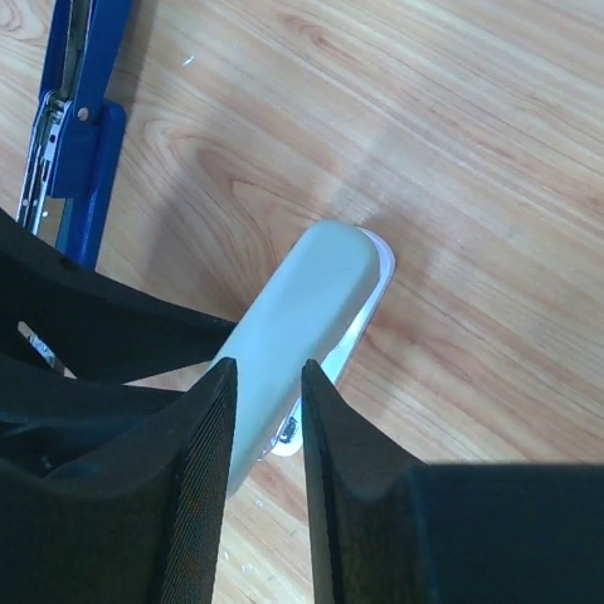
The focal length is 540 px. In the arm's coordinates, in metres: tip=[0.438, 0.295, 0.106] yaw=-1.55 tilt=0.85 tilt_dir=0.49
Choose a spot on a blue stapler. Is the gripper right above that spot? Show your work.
Blue stapler: pixel (77, 128)
Where the gripper would land: (359, 327)
Offset right in the picture ≈ -0.131 m
Offset up in the picture ≈ 0.083 m
Picture right, in the arm's axes = (cos(yaw), sin(yaw)) = (cos(-1.55), sin(-1.55)) = (0.021, -1.000)
Picture up, in the arm's axes = (-sin(yaw), cos(yaw)) = (1.000, 0.021)
Move = offset right × picture right + offset up × picture up = -0.131 × (0.021, -1.000) + 0.083 × (1.000, 0.021) = (0.080, 0.133) m
Target = tip + move = (0.438, 0.295) + (0.080, 0.133) = (0.518, 0.428) m
Distance to move = √(0.080² + 0.133²) = 0.155 m
Lined up (within 0.02 m)? 0.155 ≥ 0.02, so no
